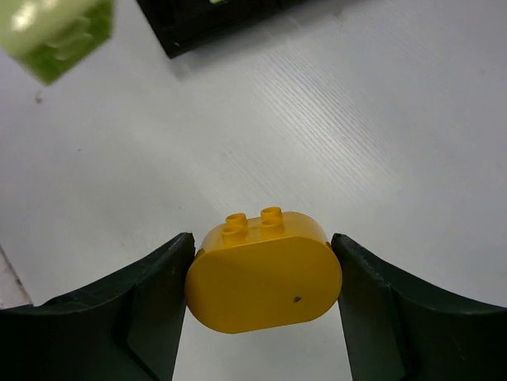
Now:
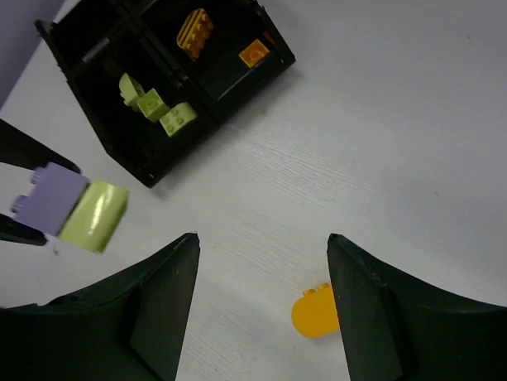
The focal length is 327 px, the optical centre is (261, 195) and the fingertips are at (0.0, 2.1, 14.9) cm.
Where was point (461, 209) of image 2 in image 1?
out of view
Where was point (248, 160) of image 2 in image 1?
[297, 66]
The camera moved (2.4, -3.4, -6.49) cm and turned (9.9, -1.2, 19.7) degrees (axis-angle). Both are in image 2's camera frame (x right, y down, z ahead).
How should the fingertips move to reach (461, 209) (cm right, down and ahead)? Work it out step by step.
In image 1: out of view, so can't triangulate
Depth: about 31.8 cm
Right of the camera: about 19.7 cm
Down from the camera: about 1.5 cm
Offset = (right, down, depth) - fingertips = (19.7, 1.5, 31.8) - (0.0, 2.1, 14.9) = (19.7, -0.6, 16.9) cm
Between the fingers? no
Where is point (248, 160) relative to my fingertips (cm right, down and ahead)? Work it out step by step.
In image 1: (297, 66)
Lens distortion: small
With the camera's turn undone = (297, 66) rotated by (-9.9, 1.2, -19.7) degrees = (268, 121)
Disparity in y = 121 - 160 = -39 px
Pixels from centre = 121 - 195 = -74 px
Depth = (focal length * move down - pixels from centre * move ahead) / disparity = (327 * (-3.4) - (-74) * (-6.49)) / (-39) = (-1111.8 - 480.26) / (-39) = -1592.06 / (-39) = 40.8 cm
Right of the camera = (x - centre x) * depth / focal length = (248 - 261) * 40.8 / 327 = -1.6 cm
Down from the camera = (y - centre y) * depth / focal length = (160 - 195) * 40.8 / 327 = -4.4 cm
Offset = (right, down, depth) - fingertips = (-1.6, -4.4, 40.8) - (0.0, 2.1, 14.9) = (-1.6, -6.5, 25.9) cm
Between the fingers? no
